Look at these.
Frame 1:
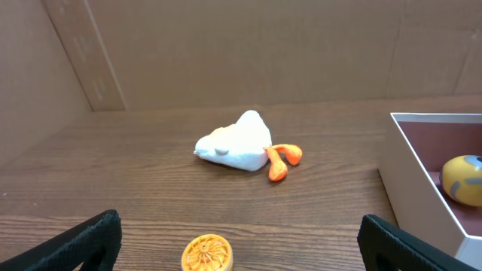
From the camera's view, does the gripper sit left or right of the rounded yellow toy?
left
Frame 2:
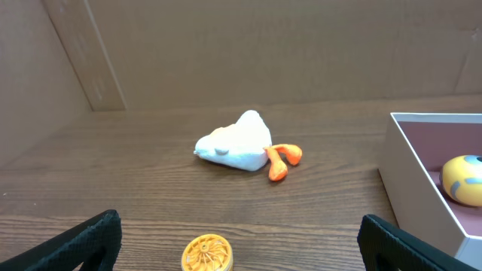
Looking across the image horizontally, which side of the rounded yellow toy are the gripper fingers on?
left
